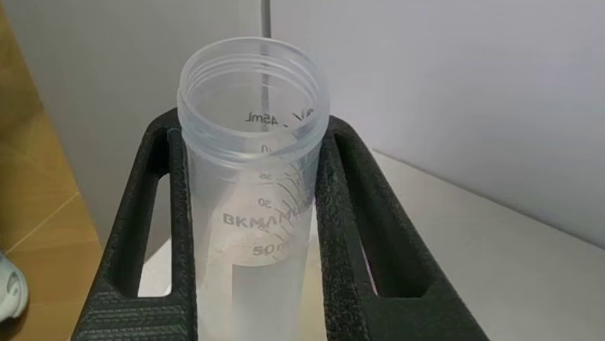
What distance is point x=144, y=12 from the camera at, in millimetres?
About 456 mm.

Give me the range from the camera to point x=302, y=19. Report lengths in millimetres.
344 mm or so.

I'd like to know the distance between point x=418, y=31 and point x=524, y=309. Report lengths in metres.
Around 0.149 m, point to point.

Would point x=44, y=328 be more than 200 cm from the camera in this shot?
No

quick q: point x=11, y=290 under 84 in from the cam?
Yes

